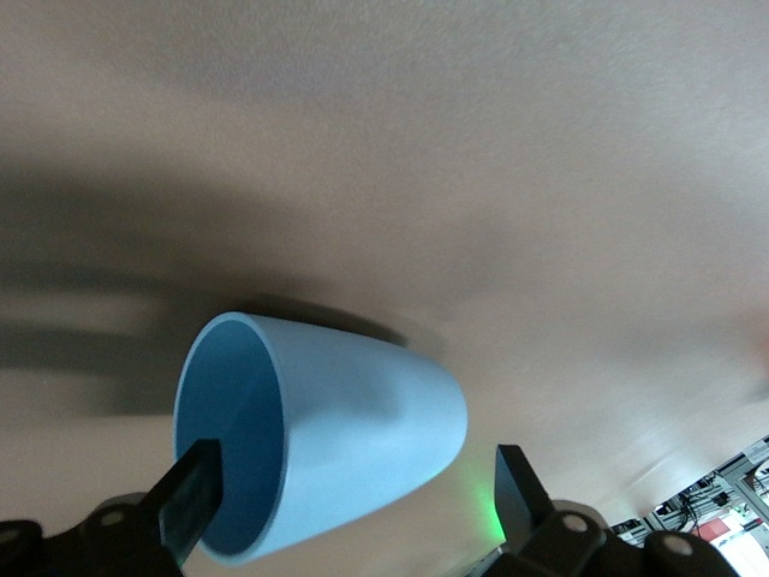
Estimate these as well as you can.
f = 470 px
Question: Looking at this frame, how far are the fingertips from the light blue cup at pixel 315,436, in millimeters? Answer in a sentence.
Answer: Measured from the fingertips, the light blue cup at pixel 315,436 is 40 mm away.

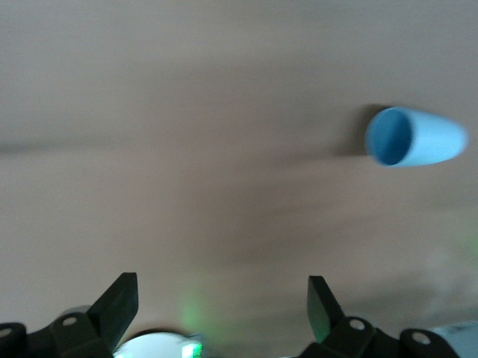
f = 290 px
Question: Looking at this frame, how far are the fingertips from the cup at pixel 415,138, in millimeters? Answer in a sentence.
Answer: Measured from the fingertips, the cup at pixel 415,138 is 303 mm away.

